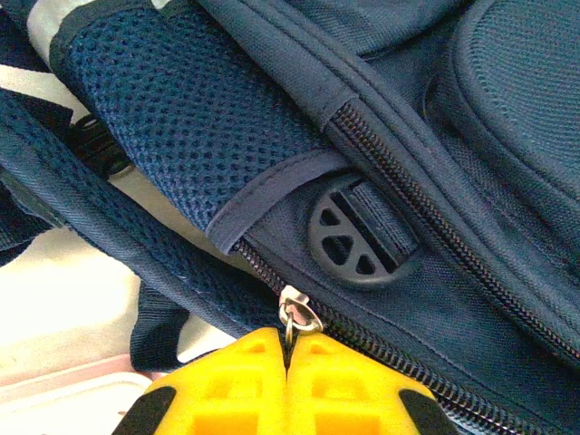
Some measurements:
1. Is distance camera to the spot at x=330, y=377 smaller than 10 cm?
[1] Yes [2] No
[1] Yes
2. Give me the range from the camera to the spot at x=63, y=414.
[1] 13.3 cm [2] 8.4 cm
[1] 13.3 cm
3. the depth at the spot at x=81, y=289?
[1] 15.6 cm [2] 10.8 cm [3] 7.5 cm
[1] 15.6 cm
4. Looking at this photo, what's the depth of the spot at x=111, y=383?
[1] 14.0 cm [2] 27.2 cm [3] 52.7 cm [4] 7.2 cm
[1] 14.0 cm
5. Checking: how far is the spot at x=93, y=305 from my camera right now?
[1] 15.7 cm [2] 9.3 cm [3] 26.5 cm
[1] 15.7 cm
